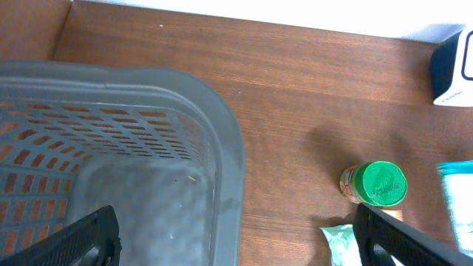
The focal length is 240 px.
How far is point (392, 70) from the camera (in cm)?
49.2
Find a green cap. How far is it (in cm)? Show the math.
Pixel: (380, 180)
Opposite edges: (355, 183), (406, 183)
Apparent span = 406 − 355 = 51 px
True span ≈ 7.1 cm
Depth = focal length × true span ÷ apparent span = 240 × 7.1 ÷ 51 = 33.4 cm
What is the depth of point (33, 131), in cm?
29.4
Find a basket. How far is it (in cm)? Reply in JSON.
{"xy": [122, 139], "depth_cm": 30.6}
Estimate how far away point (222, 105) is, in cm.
16.6
